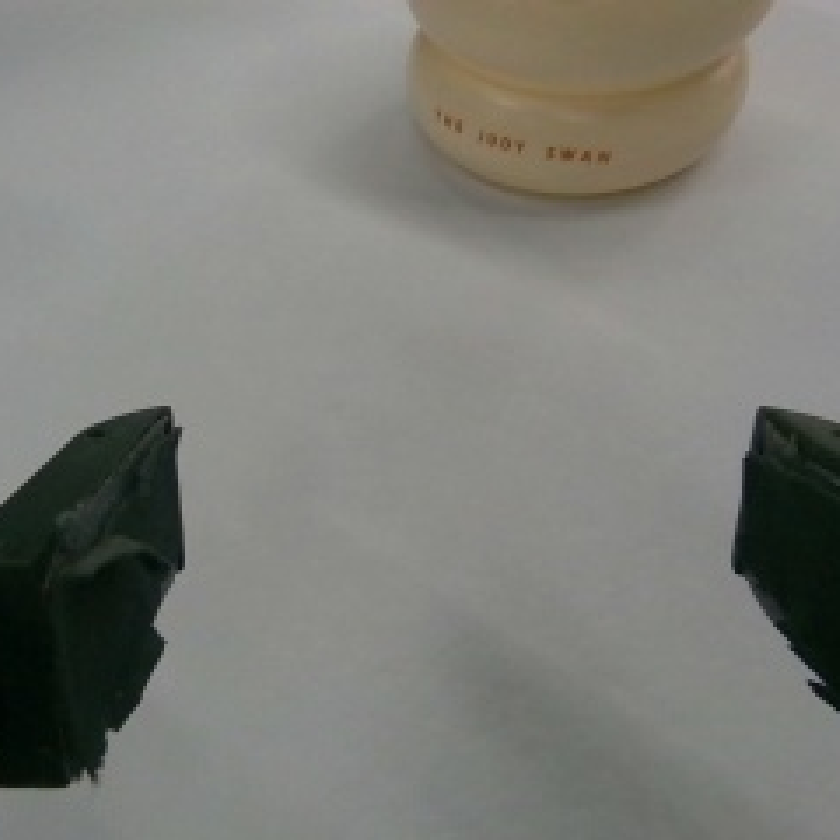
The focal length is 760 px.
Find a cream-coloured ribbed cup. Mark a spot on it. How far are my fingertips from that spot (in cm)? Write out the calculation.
Where the fingertips would meet: at (447, 463), depth ≈ 11.2 cm
Cream-coloured ribbed cup: at (575, 96), depth ≈ 19.9 cm
Forward = object depth - fingertip depth = 19.9 - 11.2 = 8.7 cm
Right of the fingertips ≈ 4.1 cm
Down from the fingertips ≈ -9.1 cm
Straight-line distance = sqrt(forward^2 + right^2 + down^2) = sqrt(8.7^2 + 4.1^2 + (-9.1)^2) = 13.2 cm
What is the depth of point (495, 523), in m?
0.168
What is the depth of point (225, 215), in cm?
23.9
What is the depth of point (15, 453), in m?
0.189
